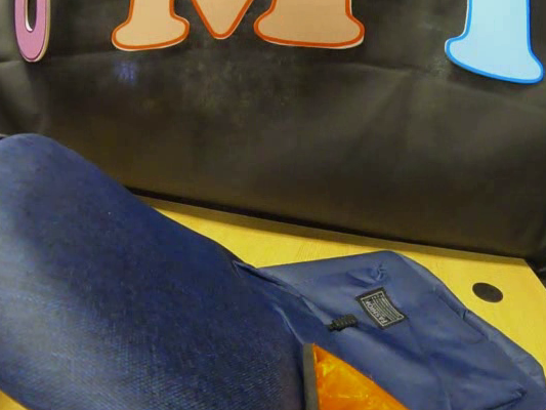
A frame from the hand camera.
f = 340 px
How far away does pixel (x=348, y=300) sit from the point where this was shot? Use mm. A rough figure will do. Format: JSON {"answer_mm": 260}
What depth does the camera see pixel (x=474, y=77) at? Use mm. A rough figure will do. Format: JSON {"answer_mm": 399}
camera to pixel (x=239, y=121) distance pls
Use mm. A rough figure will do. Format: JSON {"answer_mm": 495}
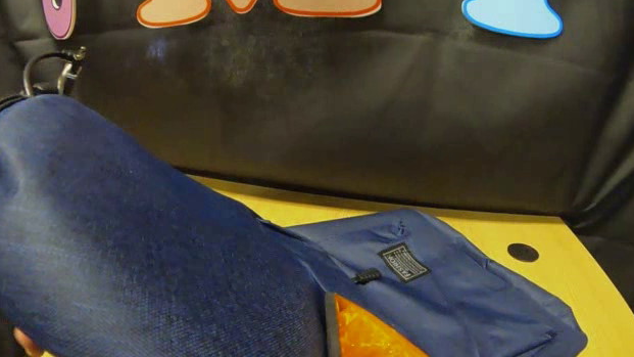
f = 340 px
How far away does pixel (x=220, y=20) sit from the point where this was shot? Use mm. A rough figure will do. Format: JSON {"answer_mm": 442}
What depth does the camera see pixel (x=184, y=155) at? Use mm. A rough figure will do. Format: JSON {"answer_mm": 587}
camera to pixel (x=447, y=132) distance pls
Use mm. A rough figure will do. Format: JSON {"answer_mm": 495}
